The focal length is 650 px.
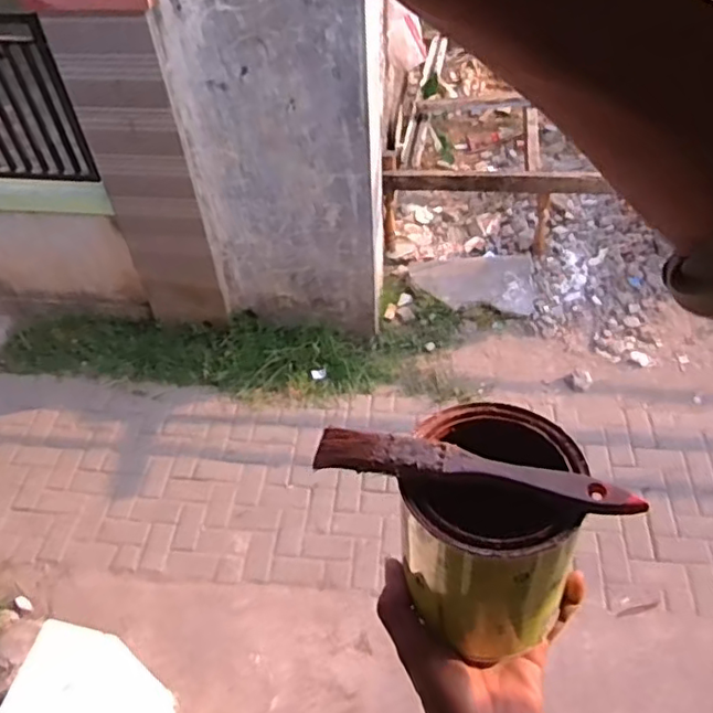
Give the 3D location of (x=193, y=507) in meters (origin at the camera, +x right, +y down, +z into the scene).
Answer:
(-0.669, 0.619, 2.686)

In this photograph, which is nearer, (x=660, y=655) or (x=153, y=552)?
(x=660, y=655)

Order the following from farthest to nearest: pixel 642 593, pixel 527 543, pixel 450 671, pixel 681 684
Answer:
pixel 642 593 → pixel 681 684 → pixel 450 671 → pixel 527 543

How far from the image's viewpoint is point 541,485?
34.2 centimetres

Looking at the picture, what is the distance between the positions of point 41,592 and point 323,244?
1.778 metres

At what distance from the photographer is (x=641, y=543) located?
101.13 inches

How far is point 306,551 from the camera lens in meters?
2.559

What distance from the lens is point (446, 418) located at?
1.301 feet

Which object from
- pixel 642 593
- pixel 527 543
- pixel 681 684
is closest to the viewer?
pixel 527 543

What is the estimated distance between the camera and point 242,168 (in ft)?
8.731

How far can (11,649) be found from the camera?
2.176 metres

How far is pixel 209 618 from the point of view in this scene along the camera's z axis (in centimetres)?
240.9

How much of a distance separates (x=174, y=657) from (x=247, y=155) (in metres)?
1.915

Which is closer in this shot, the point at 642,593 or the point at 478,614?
the point at 478,614

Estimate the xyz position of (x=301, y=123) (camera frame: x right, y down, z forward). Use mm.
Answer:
(-209, -894, 2503)

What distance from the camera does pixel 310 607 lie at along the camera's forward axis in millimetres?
2364

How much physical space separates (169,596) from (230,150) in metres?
1.749

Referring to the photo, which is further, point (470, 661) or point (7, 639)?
point (7, 639)

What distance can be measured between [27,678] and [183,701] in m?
0.701

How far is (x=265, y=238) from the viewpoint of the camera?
2.854 meters

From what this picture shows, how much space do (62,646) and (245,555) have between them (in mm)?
928

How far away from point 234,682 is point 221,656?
11.0 centimetres

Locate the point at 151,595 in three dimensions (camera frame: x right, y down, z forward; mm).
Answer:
(-774, 904, 2473)
